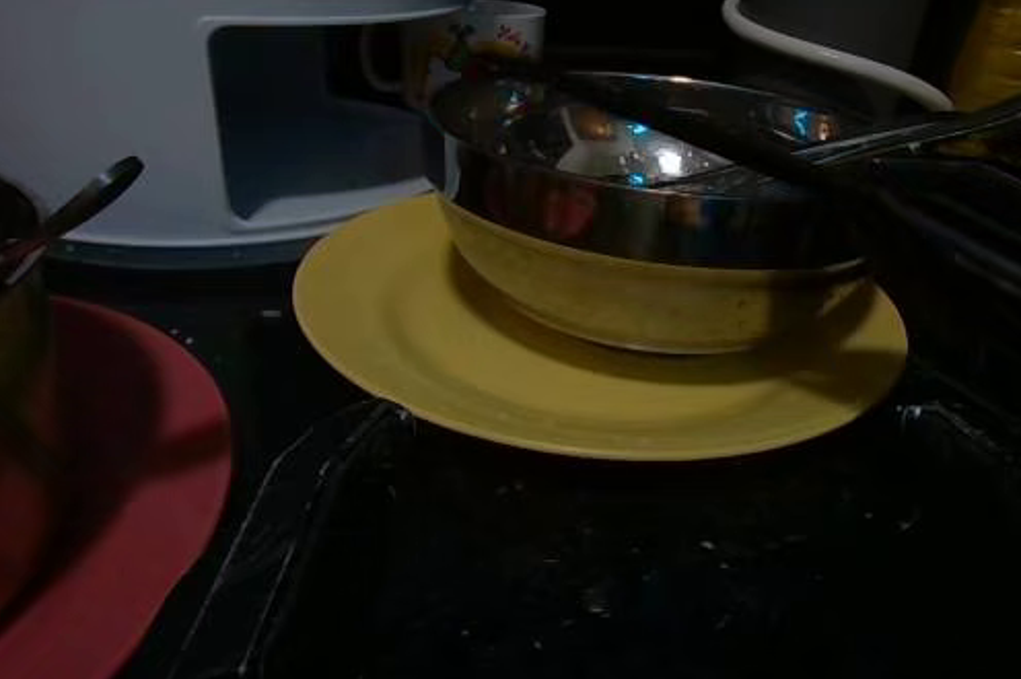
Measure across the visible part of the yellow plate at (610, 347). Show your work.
Real size ≈ 19.2 cm
Opposite edges: (293, 286), (881, 400)
Size in the image = √((881 - 293)² + (400 - 286)²) = 599 px
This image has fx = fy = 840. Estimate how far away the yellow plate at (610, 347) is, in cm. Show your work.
Distance = focal length × real size / size in the image = 840 × 19.2 / 599 = 26.9 cm
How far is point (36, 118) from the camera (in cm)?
30.1
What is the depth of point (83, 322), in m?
0.256
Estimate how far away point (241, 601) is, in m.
0.067
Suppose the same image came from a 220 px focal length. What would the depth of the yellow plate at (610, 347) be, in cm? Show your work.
Distance = focal length × real size / size in the image = 220 × 19.2 / 599 = 7.1 cm
